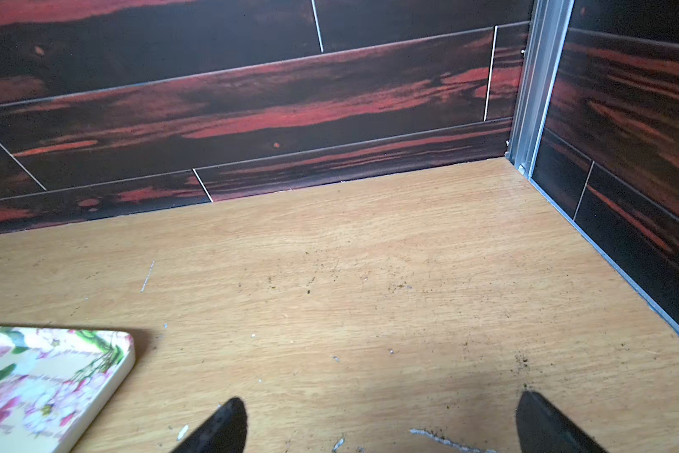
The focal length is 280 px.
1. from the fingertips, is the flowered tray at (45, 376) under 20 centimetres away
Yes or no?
no
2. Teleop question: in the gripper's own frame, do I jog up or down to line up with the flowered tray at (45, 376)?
down
